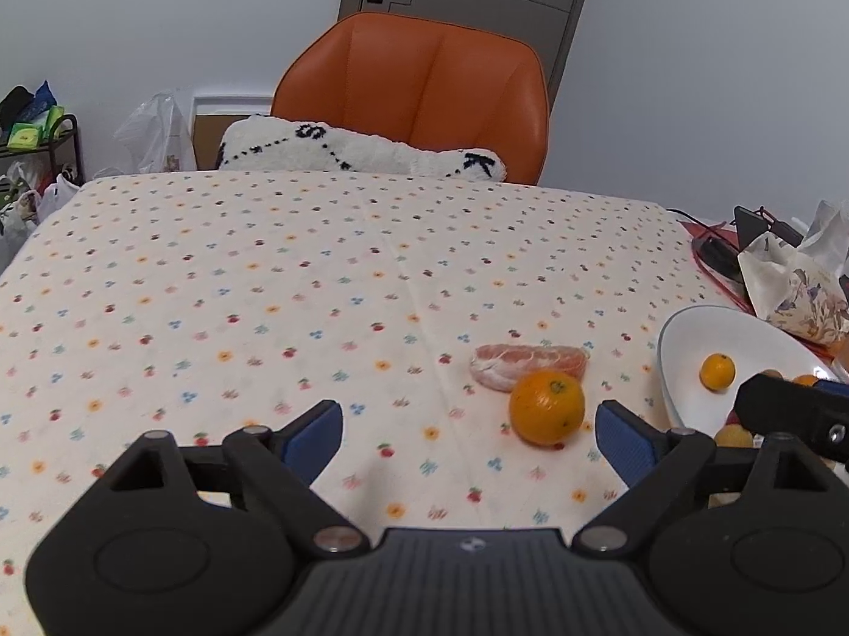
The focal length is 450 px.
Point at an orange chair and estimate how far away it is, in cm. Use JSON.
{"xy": [415, 93], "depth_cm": 73.9}
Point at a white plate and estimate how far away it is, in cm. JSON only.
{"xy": [756, 336], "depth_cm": 30.8}
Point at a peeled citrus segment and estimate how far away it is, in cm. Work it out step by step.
Position in the image: (528, 364)
Edge pixels: (470, 367), (584, 370)
Size in the image = √((584 − 470)² + (370 − 367)²) = 114 px
Actual size ≈ 6.7 cm
Depth = focal length × actual size / size in the image = 450 × 6.7 / 114 = 26.4 cm
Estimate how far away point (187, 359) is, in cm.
21.0
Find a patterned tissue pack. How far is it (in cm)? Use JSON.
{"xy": [799, 282], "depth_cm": 34.6}
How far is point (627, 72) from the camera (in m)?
1.30
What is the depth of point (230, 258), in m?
0.29
